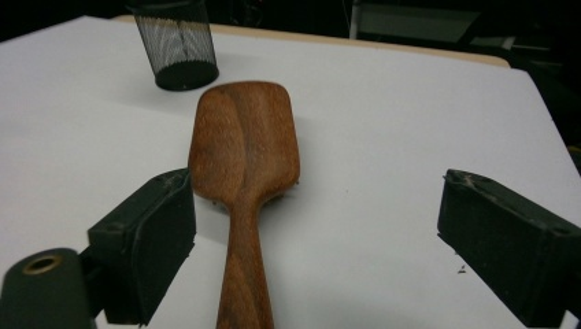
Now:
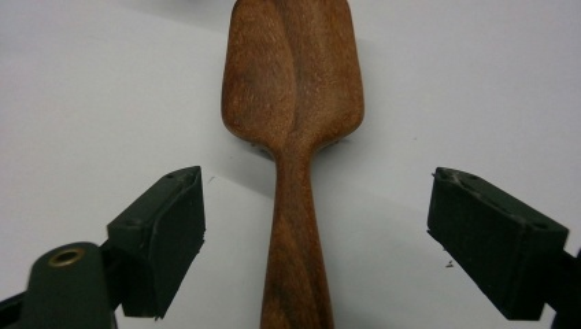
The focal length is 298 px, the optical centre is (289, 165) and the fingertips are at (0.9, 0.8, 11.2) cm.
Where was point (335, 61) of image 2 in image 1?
[275, 134]
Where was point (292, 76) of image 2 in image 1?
[242, 147]
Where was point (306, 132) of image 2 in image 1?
[252, 188]
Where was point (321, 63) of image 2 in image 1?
[265, 137]
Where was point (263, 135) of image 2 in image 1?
[219, 192]
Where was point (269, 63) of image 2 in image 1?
[225, 139]
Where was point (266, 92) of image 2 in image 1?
[222, 160]
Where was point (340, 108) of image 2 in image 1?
[279, 169]
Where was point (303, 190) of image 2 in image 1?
[250, 233]
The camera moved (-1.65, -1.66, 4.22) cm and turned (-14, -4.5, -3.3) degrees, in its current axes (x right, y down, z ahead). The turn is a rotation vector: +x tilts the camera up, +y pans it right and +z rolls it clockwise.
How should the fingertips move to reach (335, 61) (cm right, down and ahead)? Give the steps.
Match in image 1: (275, 134)
Lens distortion: small
Without the rotation = (275, 134) rotated by (14, 4.5, 3.3) degrees = (302, 57)
Parallax in x = 302 - 335 = -33 px
Pixels from centre = 302 - 289 = 13 px
Depth = (focal length * move right - pixels from centre * move ahead) / parallax = (298 * (-1.65) - 13 * 4.22) / (-33) = (-491.7 - 54.86) / (-33) = -546.56 / (-33) = 16.6 cm
Right of the camera = (x - centre x) * depth / focal length = (335 - 289) * 16.6 / 298 = 2.6 cm
Down from the camera = (y - centre y) * depth / focal length = (61 - 165) * 16.6 / 298 = -5.8 cm
Offset = (right, down, depth) - fingertips = (2.6, -5.8, 16.6) - (0.9, 0.8, 11.2) = (1.7, -6.6, 5.4) cm
Between the fingers? no
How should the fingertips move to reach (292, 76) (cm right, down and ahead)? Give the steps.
Match in image 1: (242, 147)
Lens distortion: small
Without the rotation = (242, 147) rotated by (14, 4.5, 3.3) degrees = (268, 70)
Parallax in x = 268 - 292 = -24 px
Pixels from centre = 268 - 289 = -21 px
Depth = (focal length * move right - pixels from centre * move ahead) / parallax = (298 * (-1.65) - (-21) * 4.22) / (-24) = (-491.7 - (-88.62)) / (-24) = -403.08 / (-24) = 16.8 cm
Right of the camera = (x - centre x) * depth / focal length = (292 - 289) * 16.8 / 298 = 0.2 cm
Down from the camera = (y - centre y) * depth / focal length = (76 - 165) * 16.8 / 298 = -5.0 cm
Offset = (right, down, depth) - fingertips = (0.2, -5.0, 16.8) - (0.9, 0.8, 11.2) = (-0.7, -5.8, 5.6) cm
Between the fingers? no
